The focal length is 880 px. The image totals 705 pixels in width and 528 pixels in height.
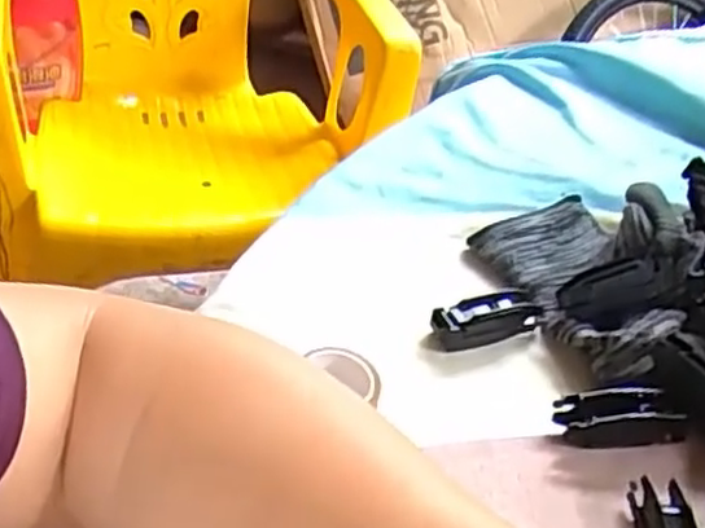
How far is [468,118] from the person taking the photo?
52.9 centimetres

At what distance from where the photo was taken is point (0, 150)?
3.364 ft

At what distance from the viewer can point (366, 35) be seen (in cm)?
122.8

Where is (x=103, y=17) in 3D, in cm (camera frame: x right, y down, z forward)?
(-39.6, -39.2, 135.0)

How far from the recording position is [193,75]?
1.400 meters

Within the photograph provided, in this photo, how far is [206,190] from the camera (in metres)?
1.311

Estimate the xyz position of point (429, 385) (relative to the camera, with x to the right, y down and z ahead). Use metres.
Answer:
(0.032, 0.050, 0.375)

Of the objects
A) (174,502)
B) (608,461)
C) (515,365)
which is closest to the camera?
(174,502)

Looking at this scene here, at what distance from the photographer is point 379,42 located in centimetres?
120.4

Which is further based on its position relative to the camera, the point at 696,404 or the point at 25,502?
the point at 696,404

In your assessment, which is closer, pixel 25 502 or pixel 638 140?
pixel 25 502

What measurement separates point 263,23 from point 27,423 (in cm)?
229.9

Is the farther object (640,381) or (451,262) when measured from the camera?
(451,262)

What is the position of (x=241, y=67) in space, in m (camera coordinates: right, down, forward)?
(-0.183, -0.323, 1.421)

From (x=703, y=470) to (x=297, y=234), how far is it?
0.688 feet

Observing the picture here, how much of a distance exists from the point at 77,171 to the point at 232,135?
24.1 centimetres

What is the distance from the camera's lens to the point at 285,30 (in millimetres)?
2413

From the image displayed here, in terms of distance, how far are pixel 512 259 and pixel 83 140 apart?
3.365 ft

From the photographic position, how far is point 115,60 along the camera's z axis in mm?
1366

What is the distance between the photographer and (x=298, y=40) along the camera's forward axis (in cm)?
238.1

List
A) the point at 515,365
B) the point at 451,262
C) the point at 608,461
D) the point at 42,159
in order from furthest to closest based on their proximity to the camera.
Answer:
the point at 42,159 → the point at 451,262 → the point at 515,365 → the point at 608,461

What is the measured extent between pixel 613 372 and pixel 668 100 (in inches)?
9.73

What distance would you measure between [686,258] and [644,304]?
2.7 centimetres
